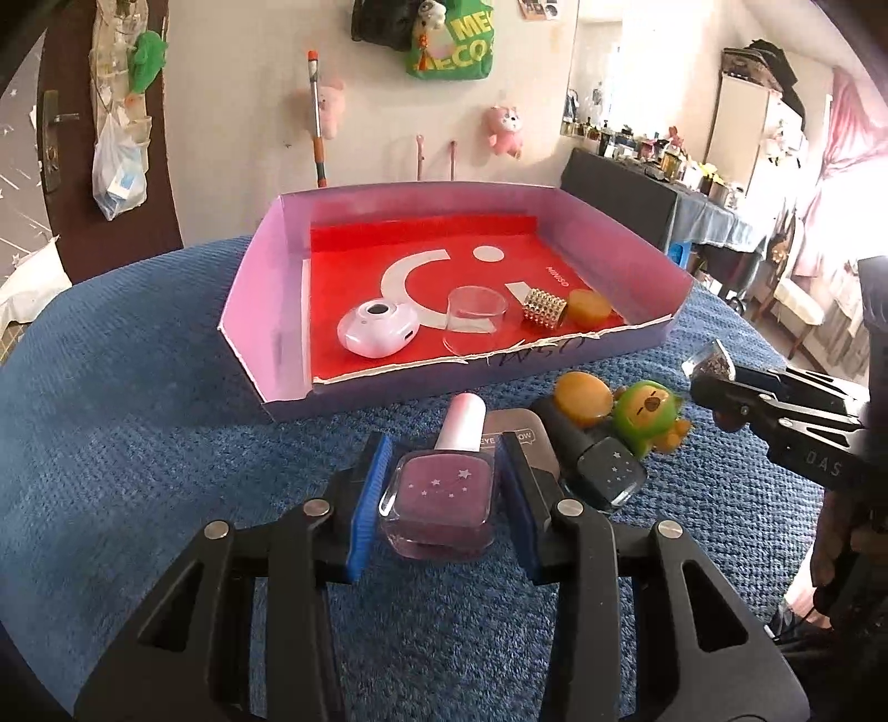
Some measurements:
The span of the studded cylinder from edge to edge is 3.1 cm.
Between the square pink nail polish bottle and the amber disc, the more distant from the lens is the amber disc.
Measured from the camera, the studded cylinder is 24.2 cm away.
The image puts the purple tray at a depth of 19.0 cm.
